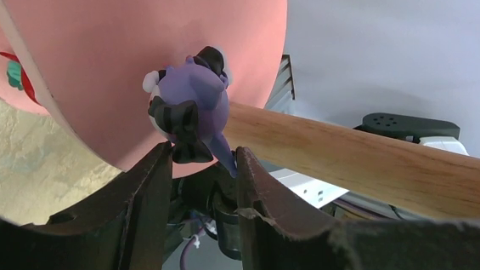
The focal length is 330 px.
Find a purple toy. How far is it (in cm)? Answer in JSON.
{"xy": [189, 105], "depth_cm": 12.7}
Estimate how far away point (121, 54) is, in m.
0.147
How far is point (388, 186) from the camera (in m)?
0.145
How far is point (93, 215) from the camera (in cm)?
7.1
